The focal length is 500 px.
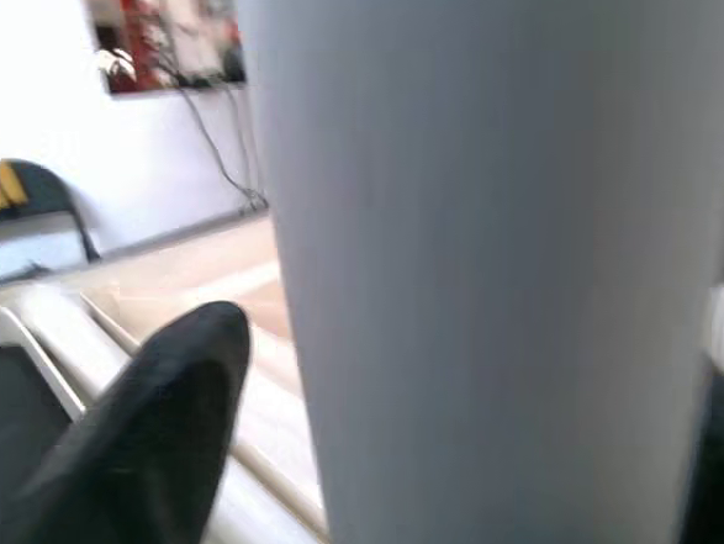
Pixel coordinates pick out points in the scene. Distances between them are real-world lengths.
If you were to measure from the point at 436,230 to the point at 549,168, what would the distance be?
0.01 metres

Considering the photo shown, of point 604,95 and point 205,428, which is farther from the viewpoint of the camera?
point 205,428

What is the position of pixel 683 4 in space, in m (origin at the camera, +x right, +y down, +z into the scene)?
(0.030, -0.025, 0.047)

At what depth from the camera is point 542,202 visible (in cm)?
4.9

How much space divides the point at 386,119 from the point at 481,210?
0.01 metres

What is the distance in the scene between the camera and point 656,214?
0.168 feet

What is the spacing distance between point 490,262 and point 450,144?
13mm

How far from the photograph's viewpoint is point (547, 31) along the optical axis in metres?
0.04

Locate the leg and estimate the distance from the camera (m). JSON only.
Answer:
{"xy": [492, 268], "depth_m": 0.052}

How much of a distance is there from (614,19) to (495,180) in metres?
0.02

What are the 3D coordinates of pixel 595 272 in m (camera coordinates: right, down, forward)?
(0.024, 0.000, 0.051)

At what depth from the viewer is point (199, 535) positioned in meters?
0.07

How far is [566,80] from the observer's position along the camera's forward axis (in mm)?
46

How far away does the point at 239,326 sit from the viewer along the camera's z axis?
0.302 feet

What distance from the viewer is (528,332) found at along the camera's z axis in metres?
0.05

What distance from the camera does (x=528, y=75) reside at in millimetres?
46

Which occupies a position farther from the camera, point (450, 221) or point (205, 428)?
point (205, 428)
